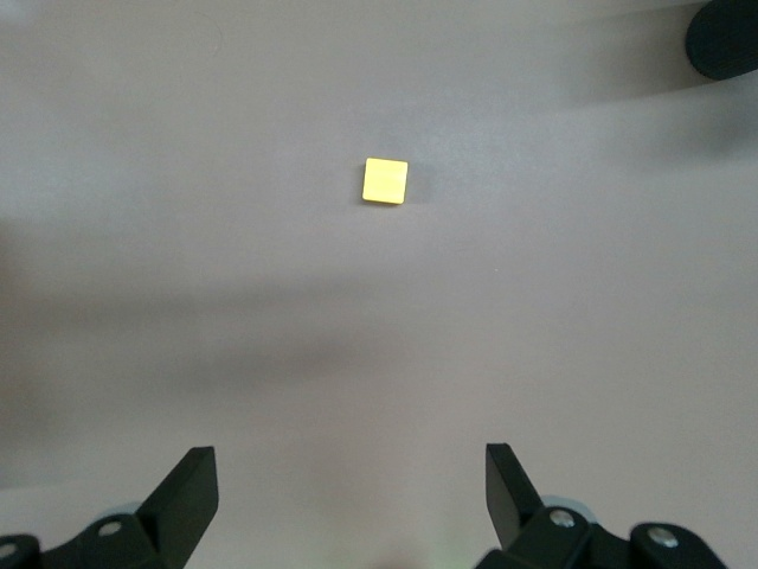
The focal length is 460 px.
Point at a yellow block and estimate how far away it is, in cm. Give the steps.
Pixel: (383, 183)
Edges: (382, 202), (387, 160)
Size in pixels = √((387 − 382)² + (202 − 160)²) = 42 px
Real size ≈ 5.0 cm
Distance from the camera = focal length × real size ÷ size in pixels = 460 × 5.0 ÷ 42 = 54.8 cm
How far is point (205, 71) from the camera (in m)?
0.569
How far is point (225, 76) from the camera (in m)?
0.570
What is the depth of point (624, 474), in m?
0.657
